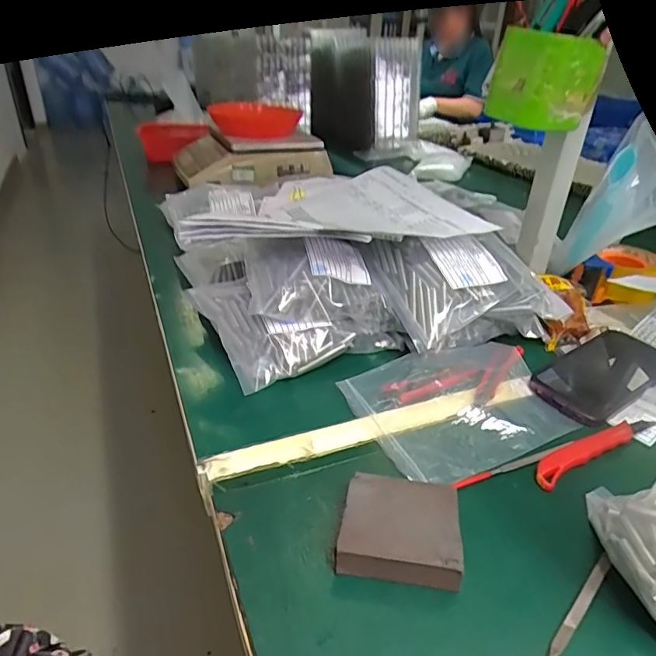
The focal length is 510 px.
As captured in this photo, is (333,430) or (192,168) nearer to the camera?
(333,430)

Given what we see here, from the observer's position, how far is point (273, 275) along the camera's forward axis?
0.56 m

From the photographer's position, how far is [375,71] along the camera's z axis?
172.2 centimetres

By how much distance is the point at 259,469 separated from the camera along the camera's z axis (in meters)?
0.42

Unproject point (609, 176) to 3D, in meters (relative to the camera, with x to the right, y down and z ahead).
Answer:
(0.339, -0.183, 0.608)

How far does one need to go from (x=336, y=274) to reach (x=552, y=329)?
267 millimetres

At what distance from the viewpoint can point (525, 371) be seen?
0.56 meters

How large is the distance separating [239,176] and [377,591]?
1.04 metres

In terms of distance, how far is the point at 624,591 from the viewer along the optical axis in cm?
33.4

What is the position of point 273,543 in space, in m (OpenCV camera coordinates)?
(-0.038, 0.150, 0.351)

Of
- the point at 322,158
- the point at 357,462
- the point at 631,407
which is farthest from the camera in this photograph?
the point at 322,158

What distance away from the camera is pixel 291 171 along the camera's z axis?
122.5cm

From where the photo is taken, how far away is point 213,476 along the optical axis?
0.41 metres

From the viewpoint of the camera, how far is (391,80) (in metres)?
1.70

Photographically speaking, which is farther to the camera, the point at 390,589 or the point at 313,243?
the point at 313,243

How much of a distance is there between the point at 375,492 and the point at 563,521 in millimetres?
148

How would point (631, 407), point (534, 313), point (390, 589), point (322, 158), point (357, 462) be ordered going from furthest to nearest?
point (322, 158), point (534, 313), point (631, 407), point (357, 462), point (390, 589)

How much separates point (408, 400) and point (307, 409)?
0.12 m

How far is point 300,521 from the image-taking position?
36.5cm

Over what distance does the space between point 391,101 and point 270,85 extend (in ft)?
1.33

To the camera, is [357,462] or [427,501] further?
[357,462]

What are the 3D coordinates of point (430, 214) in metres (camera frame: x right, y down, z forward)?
(0.129, -0.143, 0.641)

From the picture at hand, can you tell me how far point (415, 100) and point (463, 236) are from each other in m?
1.40
